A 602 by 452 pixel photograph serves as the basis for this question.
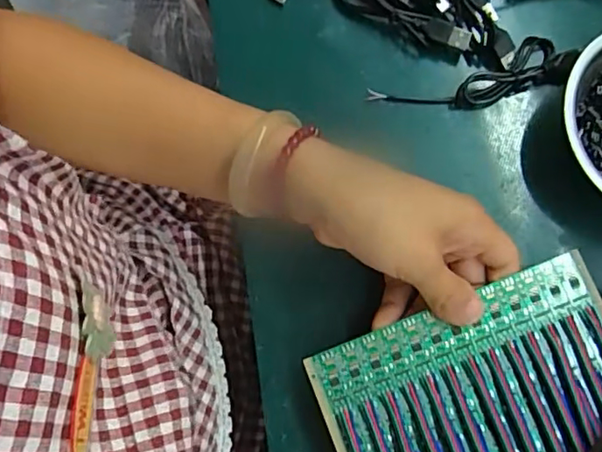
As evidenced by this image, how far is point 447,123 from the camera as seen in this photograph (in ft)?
1.188

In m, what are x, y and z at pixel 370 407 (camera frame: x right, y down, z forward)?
(0.037, 0.096, 0.298)

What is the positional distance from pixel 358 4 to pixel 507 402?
0.264 meters

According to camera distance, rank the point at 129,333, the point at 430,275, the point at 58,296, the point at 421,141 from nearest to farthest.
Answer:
the point at 58,296 < the point at 430,275 < the point at 129,333 < the point at 421,141

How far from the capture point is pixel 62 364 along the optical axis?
0.211 m

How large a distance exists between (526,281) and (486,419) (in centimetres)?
7.8

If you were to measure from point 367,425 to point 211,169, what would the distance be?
0.162 meters

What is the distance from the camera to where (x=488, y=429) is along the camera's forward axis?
293 millimetres

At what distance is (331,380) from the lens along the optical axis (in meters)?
0.302

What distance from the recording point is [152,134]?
0.320m

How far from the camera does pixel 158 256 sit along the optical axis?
1.258 feet

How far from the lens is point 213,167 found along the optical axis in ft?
1.033

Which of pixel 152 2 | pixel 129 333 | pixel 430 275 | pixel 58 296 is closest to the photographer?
pixel 58 296

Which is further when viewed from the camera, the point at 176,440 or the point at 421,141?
the point at 421,141

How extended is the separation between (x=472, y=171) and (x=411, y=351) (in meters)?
0.124

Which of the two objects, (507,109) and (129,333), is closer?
(129,333)

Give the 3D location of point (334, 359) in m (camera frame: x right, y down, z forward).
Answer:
(0.018, 0.072, 0.304)

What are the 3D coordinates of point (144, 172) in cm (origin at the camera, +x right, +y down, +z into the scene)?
(-9.2, -3.2, 34.1)

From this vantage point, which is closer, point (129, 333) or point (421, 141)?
point (129, 333)

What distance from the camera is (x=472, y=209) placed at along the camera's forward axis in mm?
290

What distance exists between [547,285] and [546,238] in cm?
5.2

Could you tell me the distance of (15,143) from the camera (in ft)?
0.696

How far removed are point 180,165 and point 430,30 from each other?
7.08 inches
